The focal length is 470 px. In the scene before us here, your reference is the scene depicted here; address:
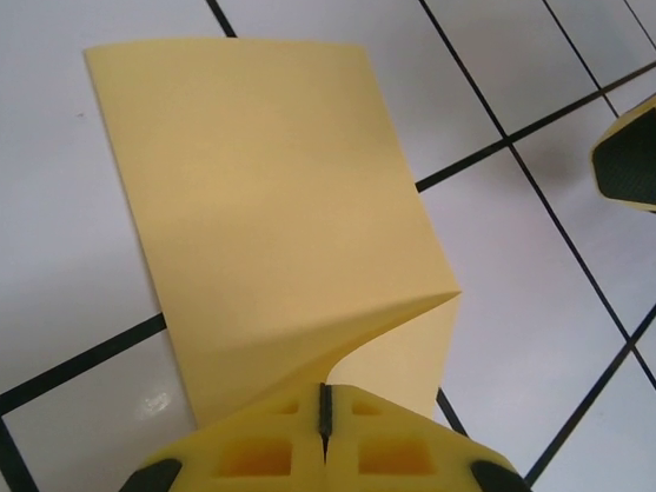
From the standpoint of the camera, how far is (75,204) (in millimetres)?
112

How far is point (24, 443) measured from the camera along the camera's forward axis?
0.307 feet

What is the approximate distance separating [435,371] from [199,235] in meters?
0.08

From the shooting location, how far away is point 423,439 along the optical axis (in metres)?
0.07

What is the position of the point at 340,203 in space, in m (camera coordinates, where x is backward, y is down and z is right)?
(-0.150, -0.014, 0.004)

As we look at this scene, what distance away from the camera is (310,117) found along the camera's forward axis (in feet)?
0.51

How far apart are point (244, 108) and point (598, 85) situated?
21.6 cm

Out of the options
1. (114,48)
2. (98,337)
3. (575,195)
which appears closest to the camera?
(98,337)

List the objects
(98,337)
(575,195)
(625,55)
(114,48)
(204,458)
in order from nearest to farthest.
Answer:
1. (204,458)
2. (98,337)
3. (114,48)
4. (575,195)
5. (625,55)

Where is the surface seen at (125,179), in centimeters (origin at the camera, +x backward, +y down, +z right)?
(-11.9, -1.7, -5.3)

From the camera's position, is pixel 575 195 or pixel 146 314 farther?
pixel 575 195

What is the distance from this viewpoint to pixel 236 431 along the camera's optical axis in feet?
0.24

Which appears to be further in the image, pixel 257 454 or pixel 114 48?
pixel 114 48

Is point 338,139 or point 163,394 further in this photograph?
point 338,139

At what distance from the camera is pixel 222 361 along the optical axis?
0.384 ft

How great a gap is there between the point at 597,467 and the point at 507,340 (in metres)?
0.06

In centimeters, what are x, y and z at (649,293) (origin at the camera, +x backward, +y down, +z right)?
(-21.7, 2.2, 14.9)

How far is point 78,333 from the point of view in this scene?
0.10 metres

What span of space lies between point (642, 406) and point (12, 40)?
25.0cm

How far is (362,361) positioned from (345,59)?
0.357ft

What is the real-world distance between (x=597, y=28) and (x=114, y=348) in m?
0.32

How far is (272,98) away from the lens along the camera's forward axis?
150 millimetres

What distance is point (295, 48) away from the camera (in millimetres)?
161
